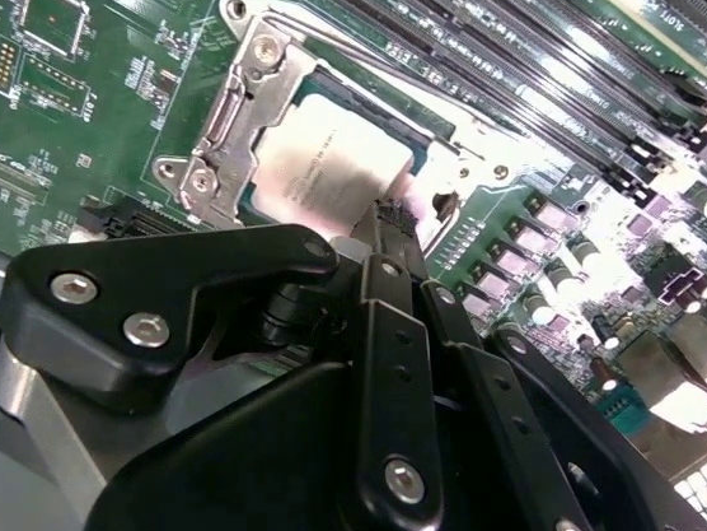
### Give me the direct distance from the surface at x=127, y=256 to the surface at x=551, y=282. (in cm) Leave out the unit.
14.8

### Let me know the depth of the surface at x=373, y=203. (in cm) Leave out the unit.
16.0

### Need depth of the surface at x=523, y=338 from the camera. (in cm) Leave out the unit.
12.9

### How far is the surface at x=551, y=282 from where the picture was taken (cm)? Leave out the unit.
18.3

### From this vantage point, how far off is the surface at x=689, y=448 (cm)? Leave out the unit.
18.7

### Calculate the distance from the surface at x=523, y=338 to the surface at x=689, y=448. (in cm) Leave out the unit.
11.1

